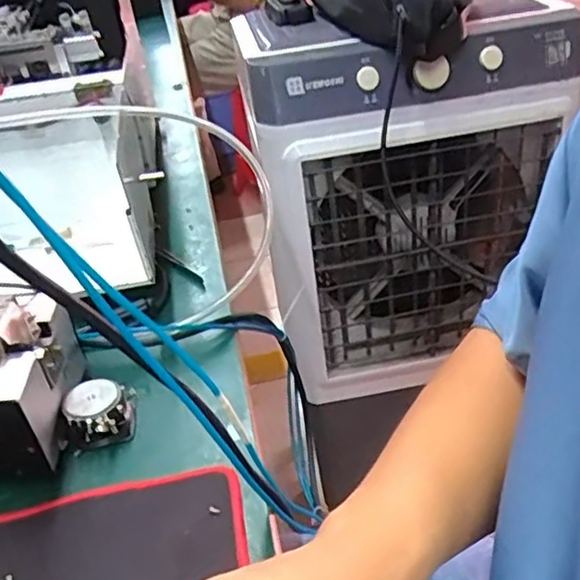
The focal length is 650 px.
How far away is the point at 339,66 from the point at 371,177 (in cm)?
15.2

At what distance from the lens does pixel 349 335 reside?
0.987 metres

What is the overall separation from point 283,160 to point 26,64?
0.946 ft

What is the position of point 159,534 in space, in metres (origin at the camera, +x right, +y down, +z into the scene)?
(-0.083, 0.156, 0.412)

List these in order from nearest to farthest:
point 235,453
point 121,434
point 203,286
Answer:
1. point 235,453
2. point 121,434
3. point 203,286

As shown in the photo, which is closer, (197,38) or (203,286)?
(203,286)

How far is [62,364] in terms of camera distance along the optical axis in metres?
0.500

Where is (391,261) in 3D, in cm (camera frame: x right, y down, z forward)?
(14.5, -4.0, 93.1)

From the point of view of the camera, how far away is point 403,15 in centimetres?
70.1

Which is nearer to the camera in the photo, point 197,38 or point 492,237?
point 492,237

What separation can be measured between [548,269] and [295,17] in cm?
64.8

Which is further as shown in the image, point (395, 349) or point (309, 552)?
point (395, 349)

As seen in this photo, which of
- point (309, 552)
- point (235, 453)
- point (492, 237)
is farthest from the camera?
point (492, 237)

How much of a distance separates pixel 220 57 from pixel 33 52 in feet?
4.783

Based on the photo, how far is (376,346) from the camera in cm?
100.1

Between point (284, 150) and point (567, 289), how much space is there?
528 mm

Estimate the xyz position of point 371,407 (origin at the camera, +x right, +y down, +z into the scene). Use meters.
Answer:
(0.139, 0.201, 1.094)

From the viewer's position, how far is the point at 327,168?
80.8 cm

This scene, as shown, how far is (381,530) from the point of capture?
311mm

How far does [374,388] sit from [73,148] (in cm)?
54.3

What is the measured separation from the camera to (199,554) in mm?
401

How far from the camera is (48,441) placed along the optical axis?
18.02 inches

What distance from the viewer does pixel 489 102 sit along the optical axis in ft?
2.559
